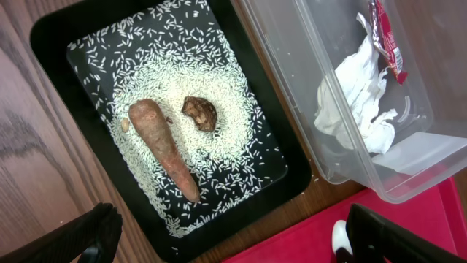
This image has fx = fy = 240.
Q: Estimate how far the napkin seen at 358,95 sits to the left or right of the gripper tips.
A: Probably 15.6 centimeters to the right.
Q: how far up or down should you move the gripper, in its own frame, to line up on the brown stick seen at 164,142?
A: It's 4.4 centimeters down.
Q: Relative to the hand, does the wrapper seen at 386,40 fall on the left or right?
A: Right for the wrapper seen at 386,40.
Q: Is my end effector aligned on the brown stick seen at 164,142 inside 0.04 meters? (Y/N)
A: N.
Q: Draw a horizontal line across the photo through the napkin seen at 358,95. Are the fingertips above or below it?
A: The fingertips appear below the napkin seen at 358,95 in the photo.
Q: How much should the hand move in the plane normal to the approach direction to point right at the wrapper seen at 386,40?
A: The alignment correction needed for the wrapper seen at 386,40 in the gripper frame is 18.4 centimeters to the right and 4.7 centimeters up.
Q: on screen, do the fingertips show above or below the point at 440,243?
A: The fingertips appear above the point at 440,243 in the picture.
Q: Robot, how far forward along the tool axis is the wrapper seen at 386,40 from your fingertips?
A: 23.2 centimeters forward.
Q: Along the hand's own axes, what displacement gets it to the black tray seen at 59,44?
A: Go 17.5 centimeters to the left, 4.8 centimeters up and 18.0 centimeters forward.
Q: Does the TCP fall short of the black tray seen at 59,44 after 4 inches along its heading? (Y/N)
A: Y.
